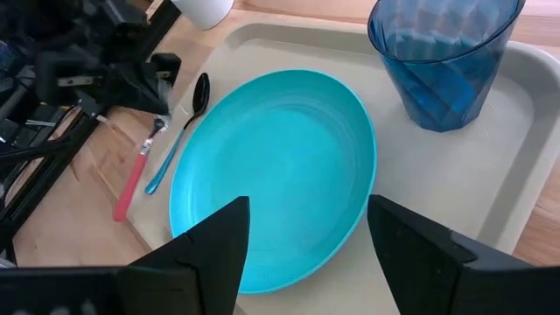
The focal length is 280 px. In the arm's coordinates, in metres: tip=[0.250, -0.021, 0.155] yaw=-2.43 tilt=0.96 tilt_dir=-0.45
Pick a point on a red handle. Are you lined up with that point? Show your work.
Red handle: pixel (133, 185)
Where the gripper would land if lowered straight down: (398, 262)
Offset right in the picture ≈ -0.363 m
Offset up in the picture ≈ 0.135 m
Picture right, in the arm's axes = (cos(yaw), sin(yaw)) = (cos(-2.43), sin(-2.43)) = (-0.757, -0.653)
Picture up, in the arm's axes = (-sin(yaw), cos(yaw)) = (0.653, -0.757)
Move = offset right × picture right + offset up × picture up = -0.363 × (-0.757, -0.653) + 0.135 × (0.653, -0.757) = (0.363, 0.135) m
New position = tip + move = (0.250, -0.021) + (0.363, 0.135) = (0.613, 0.114) m
Distance to move = √(0.363² + 0.135²) = 0.387 m
Lined up (within 0.02 m)? 0.387 ≥ 0.02, so no
